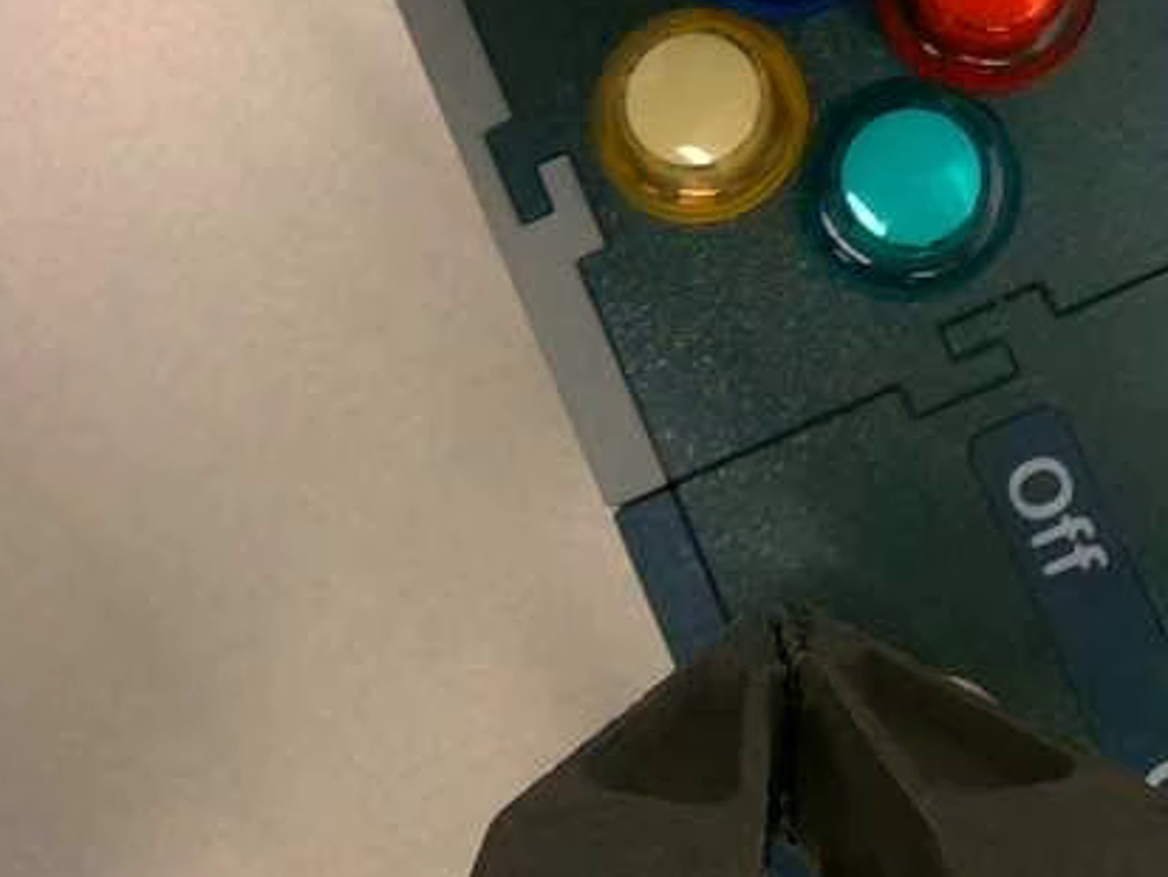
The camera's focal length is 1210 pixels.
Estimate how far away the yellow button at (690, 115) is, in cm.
18.3
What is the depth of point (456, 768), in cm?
26.9
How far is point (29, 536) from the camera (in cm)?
28.4
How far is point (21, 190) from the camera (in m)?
0.290
